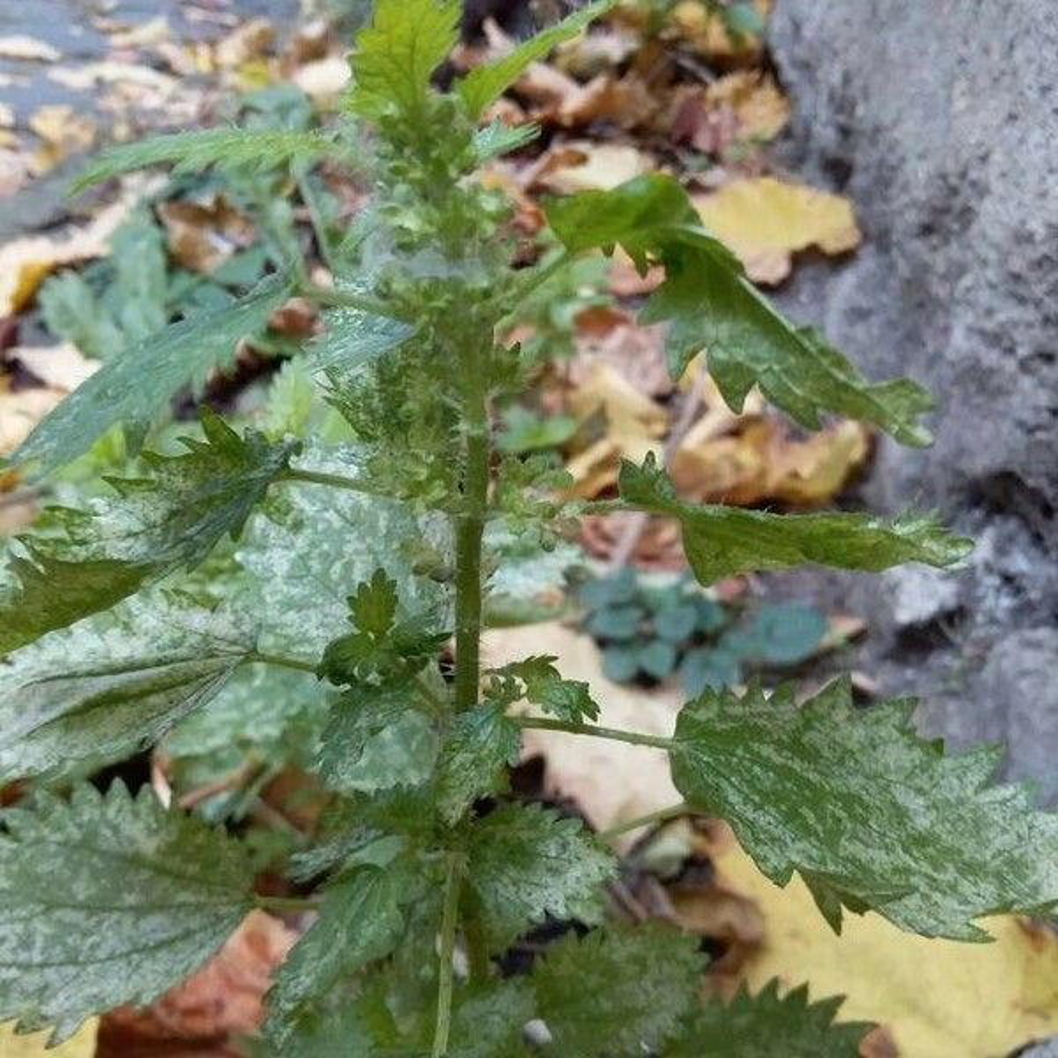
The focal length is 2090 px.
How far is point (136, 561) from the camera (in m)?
0.203
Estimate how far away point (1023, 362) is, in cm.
34.4
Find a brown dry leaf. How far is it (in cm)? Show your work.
Location: (596, 759)
Opposite edges: (528, 625), (648, 812)
Span in the image = √((648 - 528)² + (812 - 625)²) = 222 px
Physical span ≈ 3.8 cm
Distance from the camera = focal length × physical span / span in the image = 2090 × 3.8 / 222 = 35.8 cm
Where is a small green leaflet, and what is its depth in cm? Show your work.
Location: (729, 312)
Opposite edges: (573, 196), (926, 443)
Span in the image = √((926 - 573)² + (443 - 196)²) = 431 px
Physical span ≈ 4.2 cm
Distance from the camera = focal length × physical span / span in the image = 2090 × 4.2 / 431 = 20.4 cm
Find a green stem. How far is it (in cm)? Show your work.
Location: (469, 542)
Opposite edges: (466, 707), (473, 358)
Span in the image = √((473 - 466)² + (707 - 358)²) = 349 px
Physical span ≈ 3.7 cm
Distance from the camera = focal length × physical span / span in the image = 2090 × 3.7 / 349 = 22.2 cm
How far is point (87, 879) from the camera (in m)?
0.245
